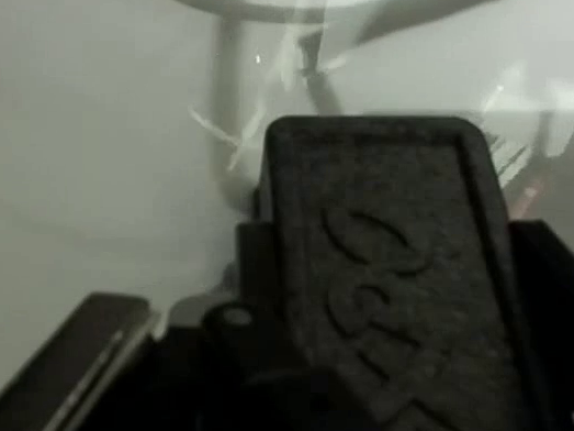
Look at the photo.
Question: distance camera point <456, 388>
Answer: about 14.2 centimetres

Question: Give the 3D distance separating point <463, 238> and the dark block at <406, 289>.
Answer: about 1.8 centimetres

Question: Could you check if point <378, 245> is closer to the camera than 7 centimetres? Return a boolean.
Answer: false

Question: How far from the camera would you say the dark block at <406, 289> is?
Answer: about 15.3 centimetres

